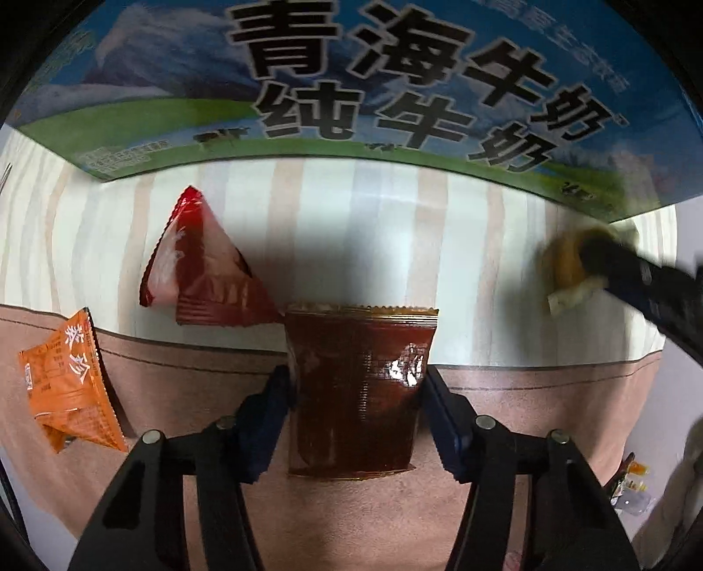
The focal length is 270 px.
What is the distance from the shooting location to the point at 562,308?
0.385ft

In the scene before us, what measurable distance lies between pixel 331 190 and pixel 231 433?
0.340 ft

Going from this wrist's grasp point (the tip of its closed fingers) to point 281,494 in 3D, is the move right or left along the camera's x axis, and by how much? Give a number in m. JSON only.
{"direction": "left", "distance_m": 0.036}

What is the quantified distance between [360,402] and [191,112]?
0.138 meters

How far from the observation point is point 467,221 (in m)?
0.118

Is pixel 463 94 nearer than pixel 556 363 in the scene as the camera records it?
Yes

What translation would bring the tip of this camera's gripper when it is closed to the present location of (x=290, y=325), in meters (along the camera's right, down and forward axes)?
(-0.023, -0.028, -0.030)

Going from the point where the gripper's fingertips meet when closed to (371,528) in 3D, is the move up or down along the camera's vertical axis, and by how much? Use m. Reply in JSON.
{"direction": "down", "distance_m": 0.093}

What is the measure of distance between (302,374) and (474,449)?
68 mm

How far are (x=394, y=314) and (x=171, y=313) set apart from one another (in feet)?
0.329

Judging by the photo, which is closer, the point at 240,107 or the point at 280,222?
the point at 240,107

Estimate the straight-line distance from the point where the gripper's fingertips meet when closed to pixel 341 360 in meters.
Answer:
0.033

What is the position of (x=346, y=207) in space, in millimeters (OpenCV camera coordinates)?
(-2, -44, 112)

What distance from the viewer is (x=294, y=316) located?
0.100m

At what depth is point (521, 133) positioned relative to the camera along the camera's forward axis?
8.0 cm

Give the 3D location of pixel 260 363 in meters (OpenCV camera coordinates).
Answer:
(-0.040, 0.025, 0.112)

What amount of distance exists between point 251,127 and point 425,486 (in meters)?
0.197

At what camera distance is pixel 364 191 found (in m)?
0.114

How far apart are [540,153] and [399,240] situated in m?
0.086

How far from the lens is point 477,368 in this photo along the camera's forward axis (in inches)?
4.68

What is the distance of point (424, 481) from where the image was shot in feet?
0.393

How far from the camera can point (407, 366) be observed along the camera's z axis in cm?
10.2

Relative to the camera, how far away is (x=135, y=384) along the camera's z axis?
0.101m

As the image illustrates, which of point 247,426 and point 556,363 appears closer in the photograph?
point 247,426

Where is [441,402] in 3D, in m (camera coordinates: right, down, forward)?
(0.032, 0.034, 0.087)
